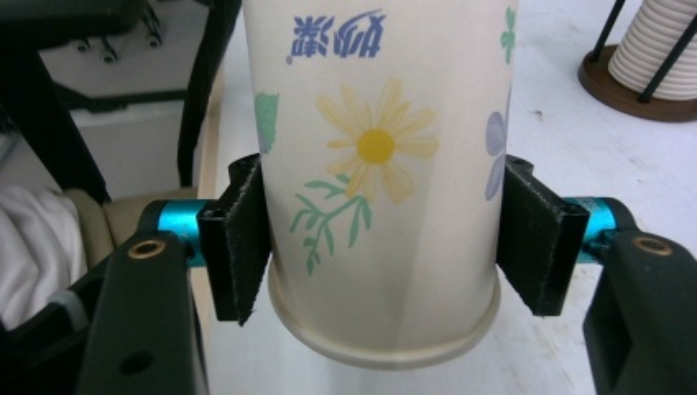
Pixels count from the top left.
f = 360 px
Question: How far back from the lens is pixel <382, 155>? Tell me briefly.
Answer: About 0.073 m from the camera.

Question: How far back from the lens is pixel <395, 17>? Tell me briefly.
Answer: About 0.065 m from the camera.

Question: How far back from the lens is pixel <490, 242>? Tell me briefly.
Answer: About 0.089 m from the camera.

